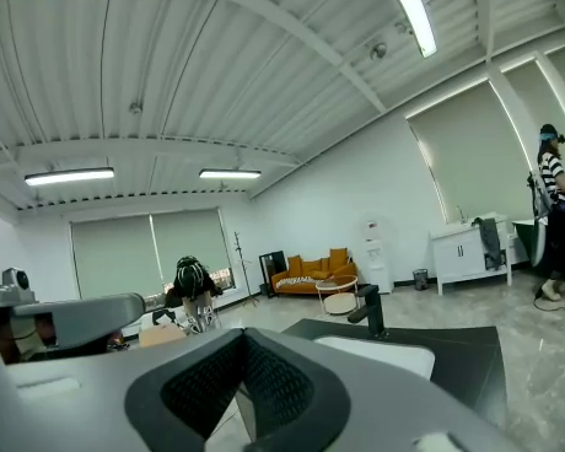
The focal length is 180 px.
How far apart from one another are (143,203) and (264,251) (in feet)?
10.09

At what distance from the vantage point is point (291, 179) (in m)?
3.95

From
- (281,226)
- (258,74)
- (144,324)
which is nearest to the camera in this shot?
(258,74)

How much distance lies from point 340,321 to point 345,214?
1789 millimetres

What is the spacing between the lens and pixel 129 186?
2.51m

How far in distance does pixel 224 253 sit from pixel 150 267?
1.70 metres

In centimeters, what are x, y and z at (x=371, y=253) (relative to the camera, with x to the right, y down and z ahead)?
(135.7, 40.1, 273.4)

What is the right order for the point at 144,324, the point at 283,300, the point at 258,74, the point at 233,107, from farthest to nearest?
1. the point at 283,300
2. the point at 144,324
3. the point at 233,107
4. the point at 258,74

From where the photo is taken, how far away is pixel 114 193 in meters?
2.49

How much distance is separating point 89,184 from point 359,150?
4.41m

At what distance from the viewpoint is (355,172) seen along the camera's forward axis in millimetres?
3033

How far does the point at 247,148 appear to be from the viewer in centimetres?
279.2

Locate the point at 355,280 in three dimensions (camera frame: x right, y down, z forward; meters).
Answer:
(0.962, 0.691, 2.324)

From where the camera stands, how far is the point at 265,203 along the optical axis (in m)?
4.56

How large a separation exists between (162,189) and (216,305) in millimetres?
2645

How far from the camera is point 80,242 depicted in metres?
2.18

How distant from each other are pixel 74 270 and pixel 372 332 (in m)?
4.25

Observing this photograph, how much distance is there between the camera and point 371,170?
112.06 inches

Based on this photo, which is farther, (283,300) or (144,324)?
(283,300)

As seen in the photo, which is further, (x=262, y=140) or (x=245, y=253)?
(x=245, y=253)

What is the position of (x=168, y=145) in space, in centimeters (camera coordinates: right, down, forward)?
(-136.1, -103.2, 191.2)

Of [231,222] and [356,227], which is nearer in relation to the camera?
[356,227]

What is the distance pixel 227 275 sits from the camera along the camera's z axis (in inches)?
161.79
